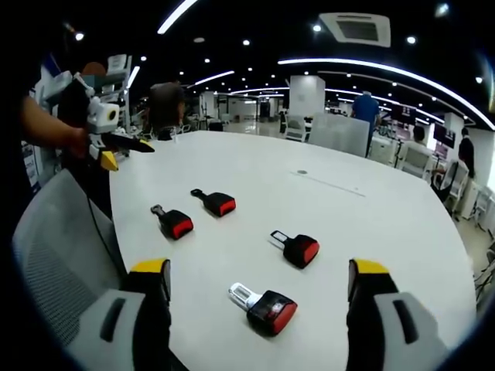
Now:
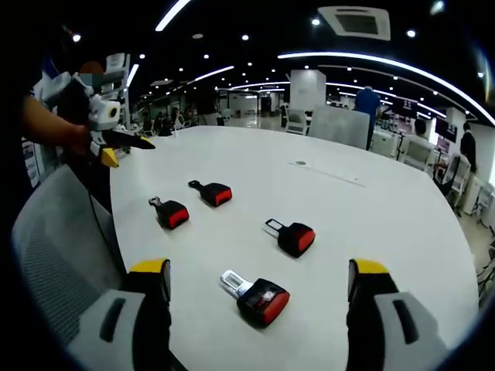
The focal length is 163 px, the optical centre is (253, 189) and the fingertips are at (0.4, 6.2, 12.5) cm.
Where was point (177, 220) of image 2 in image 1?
[181, 230]
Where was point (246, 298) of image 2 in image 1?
[255, 310]
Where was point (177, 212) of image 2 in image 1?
[181, 222]
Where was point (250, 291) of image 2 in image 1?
[260, 302]
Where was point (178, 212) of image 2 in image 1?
[182, 223]
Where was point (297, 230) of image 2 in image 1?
[302, 242]
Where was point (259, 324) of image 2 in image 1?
[268, 333]
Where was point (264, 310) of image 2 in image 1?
[273, 321]
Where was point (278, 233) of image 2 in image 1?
[283, 244]
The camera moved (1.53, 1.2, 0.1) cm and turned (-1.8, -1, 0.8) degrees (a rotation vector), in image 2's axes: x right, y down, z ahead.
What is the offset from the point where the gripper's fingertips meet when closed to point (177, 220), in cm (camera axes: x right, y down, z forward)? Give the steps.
In image 1: (181, 230)
Lens distortion: small
Without the rotation = (181, 230) rotated by (1.8, 1, -0.8) degrees = (185, 225)
Parallax in x = 185 − 177 = 8 px, too small to triangulate
Depth ≈ 28.2 cm
Right of the camera ≈ -14.4 cm
Down from the camera ≈ 6.0 cm
Offset = (right, down, depth) − fingertips = (-14.4, 6.0, 28.2) − (0.4, 6.2, 12.5) = (-14.8, -0.2, 15.7) cm
Between the fingers? no
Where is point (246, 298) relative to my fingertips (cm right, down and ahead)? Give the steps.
In image 1: (255, 310)
Lens distortion: too large to triangulate
Depth ≈ 14.8 cm
Right of the camera ≈ -0.8 cm
Down from the camera ≈ 11.9 cm
Offset = (right, down, depth) − fingertips = (-0.8, 11.9, 14.8) − (0.4, 6.2, 12.5) = (-1.2, 5.7, 2.3) cm
Between the fingers? no
